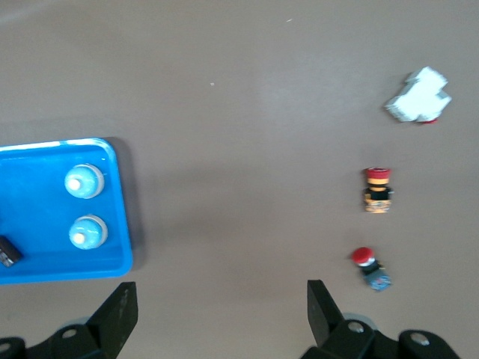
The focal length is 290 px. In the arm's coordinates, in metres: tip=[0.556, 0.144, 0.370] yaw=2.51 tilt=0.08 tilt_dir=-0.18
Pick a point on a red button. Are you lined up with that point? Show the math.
Red button: pixel (368, 267)
Spot straight below the gripper: (248, 182)
Gap right in the picture ≈ 0.218 m
Gap up in the picture ≈ -0.155 m
Picture right, in the arm's axes = (cos(yaw), sin(yaw)) = (cos(2.51), sin(2.51)) = (-0.807, 0.590)
Picture up, in the arm's axes = (-sin(yaw), cos(yaw)) = (-0.590, -0.807)
Move = gap right * picture right + gap up * picture up = 0.218 * (-0.807, 0.590) + (-0.155) * (-0.590, -0.807) = (-0.084, 0.254) m
New position = tip + move = (0.556, 0.144) + (-0.084, 0.254) = (0.472, 0.398) m
Distance to move = sqrt((-0.084)^2 + 0.254^2) = 0.268 m
Lined up (within 0.02 m)? 0.268 >= 0.02, so no
